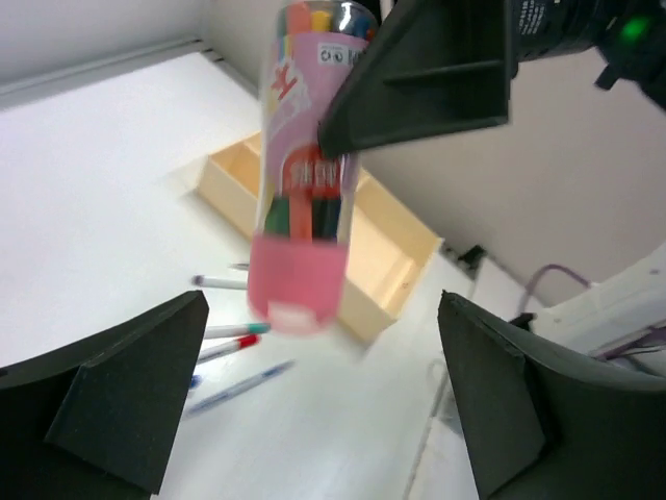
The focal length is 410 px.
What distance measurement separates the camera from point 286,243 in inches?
6.22

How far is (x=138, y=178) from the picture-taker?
1.822 ft

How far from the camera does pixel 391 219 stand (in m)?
0.724

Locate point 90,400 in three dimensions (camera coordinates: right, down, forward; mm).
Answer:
(-50, 30, 81)

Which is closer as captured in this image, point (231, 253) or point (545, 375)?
point (545, 375)

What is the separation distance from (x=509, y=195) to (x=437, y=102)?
687mm

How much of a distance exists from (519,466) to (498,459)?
0.039 feet

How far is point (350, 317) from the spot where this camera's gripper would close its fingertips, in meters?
0.432

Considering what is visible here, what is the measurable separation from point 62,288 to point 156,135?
278 mm

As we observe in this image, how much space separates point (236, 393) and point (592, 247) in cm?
68.8

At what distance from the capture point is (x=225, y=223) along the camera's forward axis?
0.585 meters

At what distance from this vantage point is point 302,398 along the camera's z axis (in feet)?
1.632

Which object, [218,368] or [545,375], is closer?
[545,375]

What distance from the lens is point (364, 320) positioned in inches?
22.13

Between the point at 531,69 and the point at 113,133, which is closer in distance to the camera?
the point at 113,133

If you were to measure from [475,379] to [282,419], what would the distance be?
16.05 inches

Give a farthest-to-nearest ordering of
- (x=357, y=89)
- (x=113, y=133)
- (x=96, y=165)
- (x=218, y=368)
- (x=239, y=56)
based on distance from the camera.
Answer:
(x=239, y=56), (x=113, y=133), (x=96, y=165), (x=218, y=368), (x=357, y=89)

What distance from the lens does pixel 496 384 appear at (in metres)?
0.096

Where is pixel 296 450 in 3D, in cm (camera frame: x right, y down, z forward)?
(-4.6, 22.7, 46.0)

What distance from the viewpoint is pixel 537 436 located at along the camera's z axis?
77 mm

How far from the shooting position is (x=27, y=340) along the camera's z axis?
39.3cm

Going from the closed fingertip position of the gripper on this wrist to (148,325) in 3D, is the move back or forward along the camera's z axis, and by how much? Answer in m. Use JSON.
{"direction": "back", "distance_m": 0.041}

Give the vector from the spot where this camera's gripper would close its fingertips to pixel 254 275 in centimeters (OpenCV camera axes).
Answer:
(-2.7, -0.8, 1.8)

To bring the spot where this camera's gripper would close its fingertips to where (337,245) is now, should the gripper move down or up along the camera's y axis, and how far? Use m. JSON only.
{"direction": "up", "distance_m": 0.020}

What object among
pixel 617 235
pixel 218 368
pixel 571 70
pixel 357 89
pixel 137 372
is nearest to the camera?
pixel 137 372

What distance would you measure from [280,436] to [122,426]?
40.4cm

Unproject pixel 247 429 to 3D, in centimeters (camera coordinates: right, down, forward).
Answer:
(-9.9, 19.7, 44.6)
